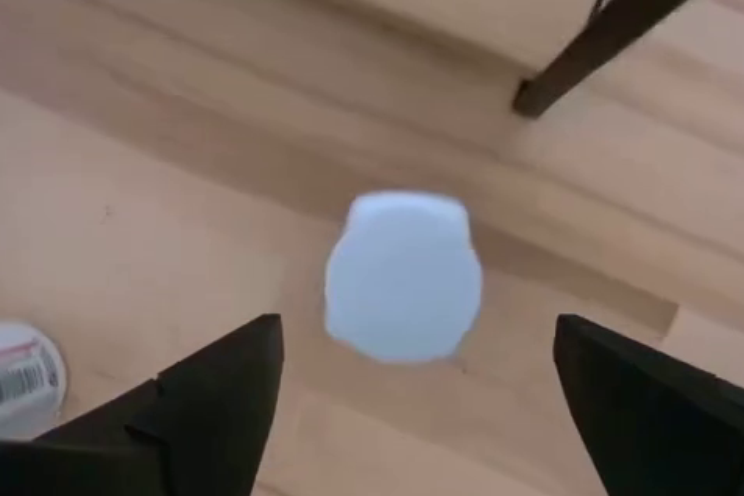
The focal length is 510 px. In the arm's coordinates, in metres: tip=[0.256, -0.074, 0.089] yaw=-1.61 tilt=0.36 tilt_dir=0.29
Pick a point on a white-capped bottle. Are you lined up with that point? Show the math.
White-capped bottle: at (403, 276)
Where the gripper would land: (426, 320)
Error right in the picture ≈ -0.006 m
Error up in the picture ≈ 0.010 m
Picture right, in the arm's axes = (cos(yaw), sin(yaw)) = (cos(-1.61), sin(-1.61)) = (-0.039, -0.999)
Picture up, in the arm's axes = (-sin(yaw), cos(yaw)) = (0.999, -0.039)
Move = error right * picture right + error up * picture up = -0.006 * (-0.039, -0.999) + 0.010 * (0.999, -0.039) = (0.010, 0.006) m
Goal = tip + move = (0.256, -0.074) + (0.010, 0.006) = (0.266, -0.068) m
Length of the move = sqrt(0.010^2 + 0.006^2) = 0.012 m
Lined up (within 0.02 m)? 0.012 < 0.02, so yes
